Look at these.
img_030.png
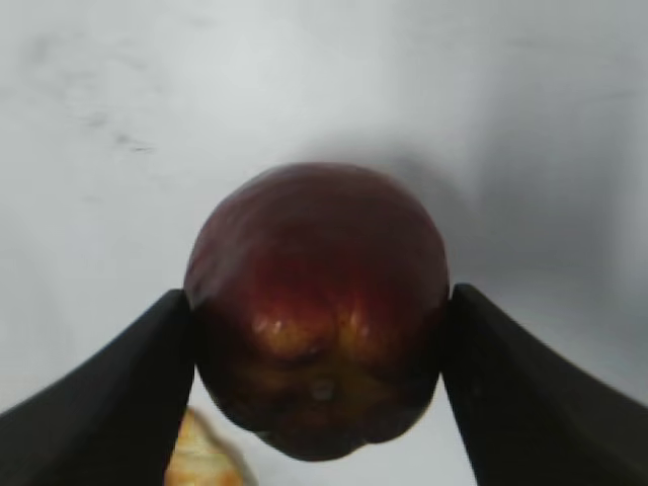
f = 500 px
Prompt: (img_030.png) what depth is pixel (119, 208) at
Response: About 20.1 cm

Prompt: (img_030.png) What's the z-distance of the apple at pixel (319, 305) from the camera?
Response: About 9.6 cm

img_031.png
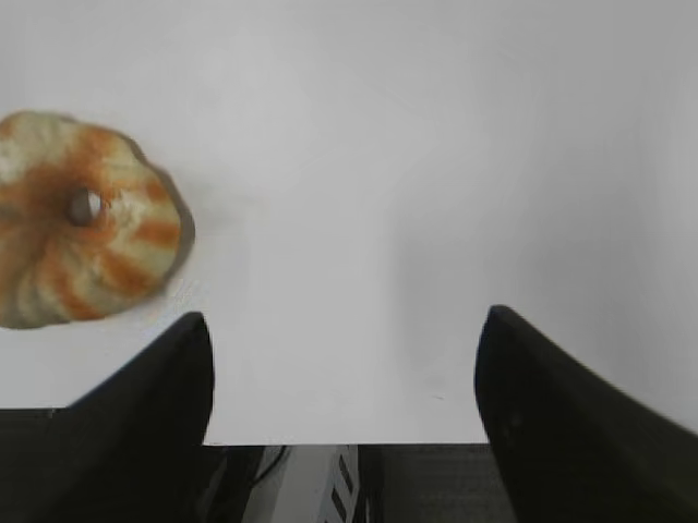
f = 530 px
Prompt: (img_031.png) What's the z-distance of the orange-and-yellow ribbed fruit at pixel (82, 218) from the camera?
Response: About 26.4 cm

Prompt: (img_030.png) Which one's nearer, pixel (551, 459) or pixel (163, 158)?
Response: Pixel (551, 459)

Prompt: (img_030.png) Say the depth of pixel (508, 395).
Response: About 8.9 cm

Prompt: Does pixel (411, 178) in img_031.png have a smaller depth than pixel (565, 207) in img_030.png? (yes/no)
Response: No

